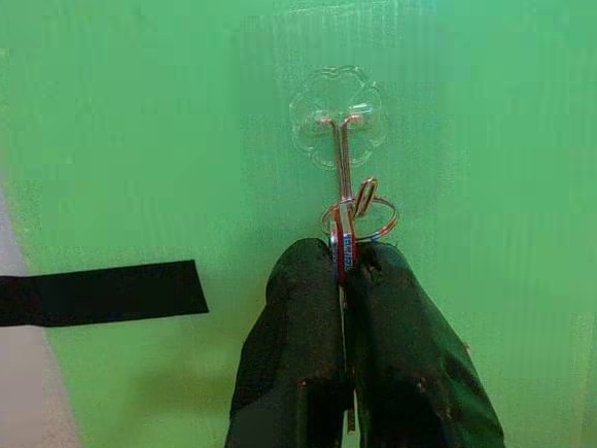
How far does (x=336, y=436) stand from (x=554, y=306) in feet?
0.306

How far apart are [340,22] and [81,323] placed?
0.117 meters

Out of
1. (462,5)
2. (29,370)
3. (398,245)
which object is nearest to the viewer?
(462,5)

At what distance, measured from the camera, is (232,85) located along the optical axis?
109mm

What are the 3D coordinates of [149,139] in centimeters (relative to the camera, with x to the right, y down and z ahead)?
(-4.0, -2.3, 11.5)

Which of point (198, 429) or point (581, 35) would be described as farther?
point (198, 429)

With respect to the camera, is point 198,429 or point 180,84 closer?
point 180,84

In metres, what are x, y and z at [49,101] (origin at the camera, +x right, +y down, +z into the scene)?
(-0.066, -0.033, 0.114)

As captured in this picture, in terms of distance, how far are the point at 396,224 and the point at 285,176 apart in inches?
1.31

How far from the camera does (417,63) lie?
4.06 inches

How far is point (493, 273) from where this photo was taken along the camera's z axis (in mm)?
122

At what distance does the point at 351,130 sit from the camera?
0.108 m

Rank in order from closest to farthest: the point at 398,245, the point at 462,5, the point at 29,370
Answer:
the point at 462,5
the point at 398,245
the point at 29,370

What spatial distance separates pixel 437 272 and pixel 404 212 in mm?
22

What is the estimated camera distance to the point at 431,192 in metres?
0.115

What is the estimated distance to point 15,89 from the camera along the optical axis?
4.45 inches

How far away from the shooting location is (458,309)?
126 millimetres

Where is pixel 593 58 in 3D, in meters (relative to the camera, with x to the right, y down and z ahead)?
(0.072, -0.041, 0.101)

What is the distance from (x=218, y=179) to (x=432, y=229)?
0.062 metres

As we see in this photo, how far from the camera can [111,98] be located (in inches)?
4.43

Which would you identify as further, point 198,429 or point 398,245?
point 198,429

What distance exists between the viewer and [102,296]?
5.09 inches

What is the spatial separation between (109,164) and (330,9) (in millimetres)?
72
